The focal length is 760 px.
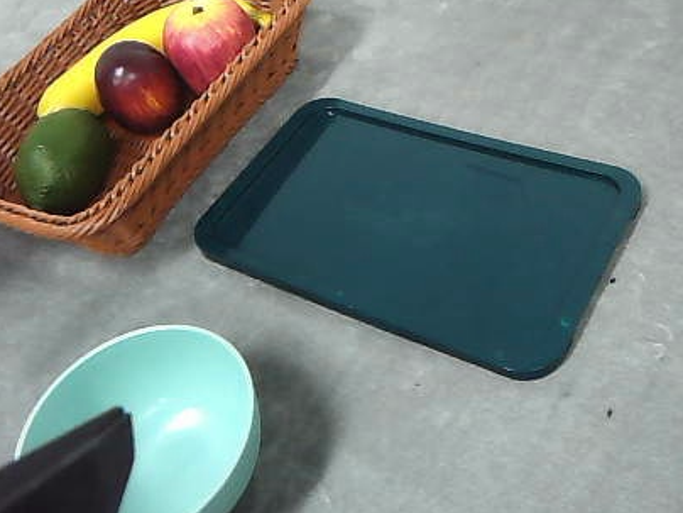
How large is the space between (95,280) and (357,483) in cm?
24.5

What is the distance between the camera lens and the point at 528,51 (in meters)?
0.581

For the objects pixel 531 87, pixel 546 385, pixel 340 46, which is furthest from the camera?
pixel 340 46

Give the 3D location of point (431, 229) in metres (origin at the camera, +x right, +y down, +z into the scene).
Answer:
(0.058, -0.017, 0.487)

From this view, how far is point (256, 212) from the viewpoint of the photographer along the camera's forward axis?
0.536m

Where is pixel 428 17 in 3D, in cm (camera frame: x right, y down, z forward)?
(7.4, -20.2, 63.9)

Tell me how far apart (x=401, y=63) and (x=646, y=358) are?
32.0cm

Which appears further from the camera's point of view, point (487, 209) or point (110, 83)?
point (110, 83)

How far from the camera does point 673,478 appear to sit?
0.354 metres

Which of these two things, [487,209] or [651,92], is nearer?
[487,209]

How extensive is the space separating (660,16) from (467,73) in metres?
0.156

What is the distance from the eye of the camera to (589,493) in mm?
360

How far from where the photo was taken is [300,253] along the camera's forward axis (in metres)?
0.502

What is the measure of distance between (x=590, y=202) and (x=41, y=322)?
364mm

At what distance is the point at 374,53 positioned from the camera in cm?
62.5

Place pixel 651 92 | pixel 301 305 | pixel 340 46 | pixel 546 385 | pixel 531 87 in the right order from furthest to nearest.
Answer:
pixel 340 46, pixel 531 87, pixel 651 92, pixel 301 305, pixel 546 385

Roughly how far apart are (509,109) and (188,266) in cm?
25.2

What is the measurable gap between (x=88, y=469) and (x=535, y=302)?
35.1cm

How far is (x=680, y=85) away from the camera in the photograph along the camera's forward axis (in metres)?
0.518

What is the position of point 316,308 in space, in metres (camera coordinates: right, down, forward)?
(-0.015, 0.032, 0.474)

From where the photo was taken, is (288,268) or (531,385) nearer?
(531,385)

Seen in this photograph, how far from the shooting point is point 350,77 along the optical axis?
24.10 inches

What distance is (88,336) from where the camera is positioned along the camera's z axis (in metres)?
0.504
